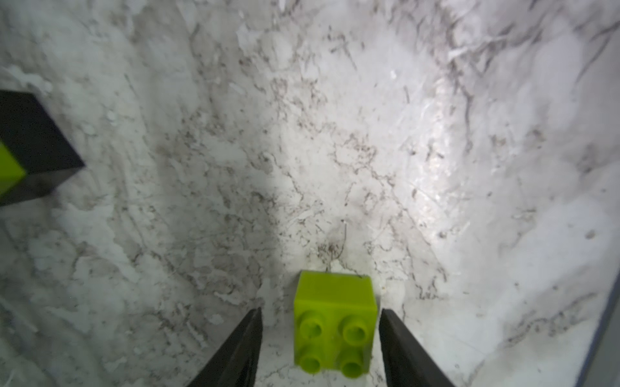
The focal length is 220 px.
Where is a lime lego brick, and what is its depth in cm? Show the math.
Pixel: (334, 313)
Edge pixels: (295, 321), (374, 328)
Apparent span = sqrt((374 - 295)^2 + (328 - 321)^2) = 79 px
True span ≈ 3.0 cm
Distance = focal length * true span / apparent span = 220 * 3.0 / 79 = 8.4 cm
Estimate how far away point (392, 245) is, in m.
0.091
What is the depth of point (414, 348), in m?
0.068
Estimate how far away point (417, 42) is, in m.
0.070
